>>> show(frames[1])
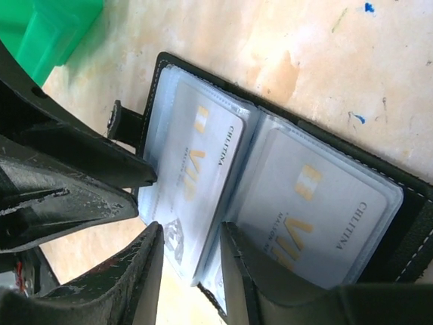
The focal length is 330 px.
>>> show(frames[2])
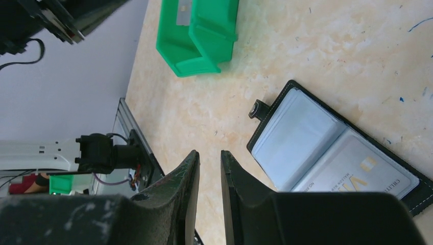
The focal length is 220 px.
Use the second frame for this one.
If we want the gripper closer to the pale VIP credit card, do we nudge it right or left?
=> Right.
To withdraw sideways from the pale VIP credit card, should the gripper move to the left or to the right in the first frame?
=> Left.
